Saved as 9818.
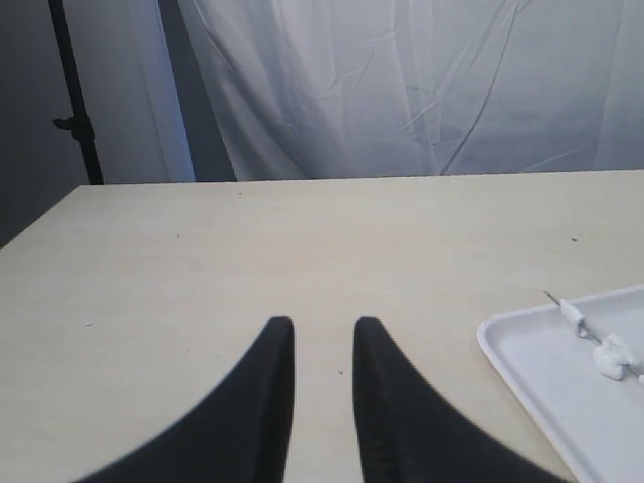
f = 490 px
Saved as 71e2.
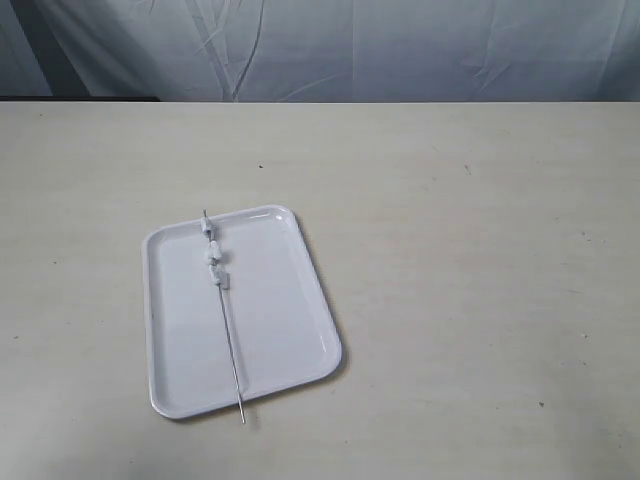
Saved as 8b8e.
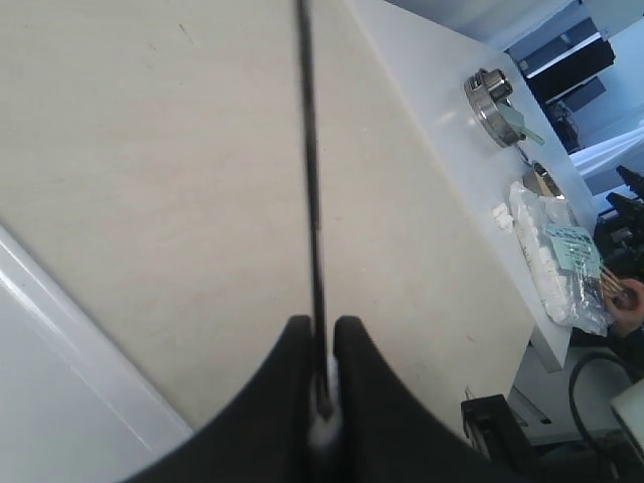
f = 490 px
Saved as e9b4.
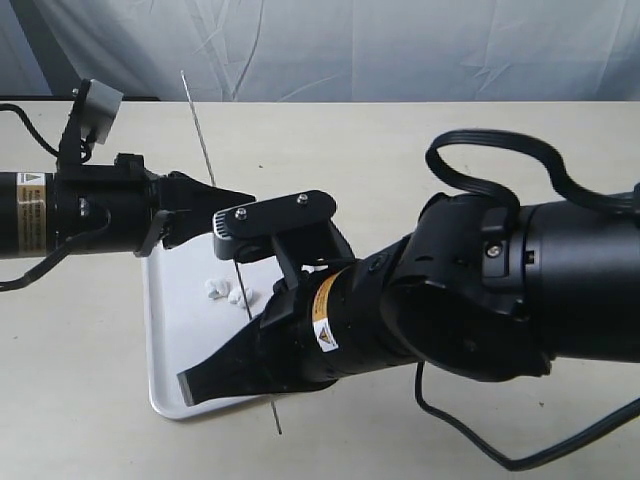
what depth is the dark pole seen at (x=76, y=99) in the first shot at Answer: roughly 735 mm
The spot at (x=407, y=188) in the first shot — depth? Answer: roughly 650 mm
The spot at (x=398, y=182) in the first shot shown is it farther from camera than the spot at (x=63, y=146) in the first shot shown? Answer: no
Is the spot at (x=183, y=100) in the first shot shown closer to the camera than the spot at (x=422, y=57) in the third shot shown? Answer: yes
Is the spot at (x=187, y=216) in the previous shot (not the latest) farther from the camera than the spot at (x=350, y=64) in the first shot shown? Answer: no
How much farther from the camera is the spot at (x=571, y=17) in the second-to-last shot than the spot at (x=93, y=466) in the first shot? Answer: 4262 mm
